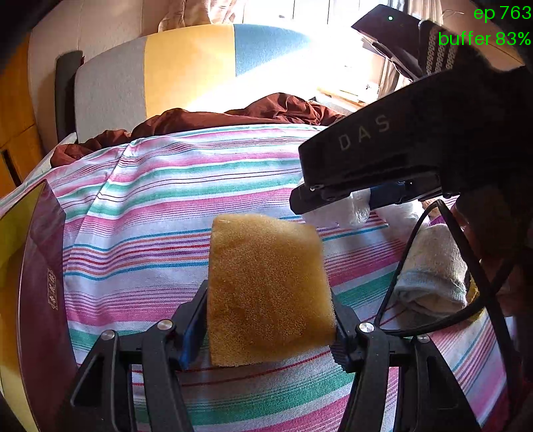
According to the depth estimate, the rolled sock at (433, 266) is 100 millimetres from the camera.
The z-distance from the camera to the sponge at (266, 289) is 83 millimetres.
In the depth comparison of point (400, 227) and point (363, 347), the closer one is point (363, 347).
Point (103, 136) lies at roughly 342 millimetres from the camera.
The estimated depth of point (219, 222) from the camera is 99 millimetres.
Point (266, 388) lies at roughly 82 millimetres from the camera.
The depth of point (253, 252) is 91 millimetres.
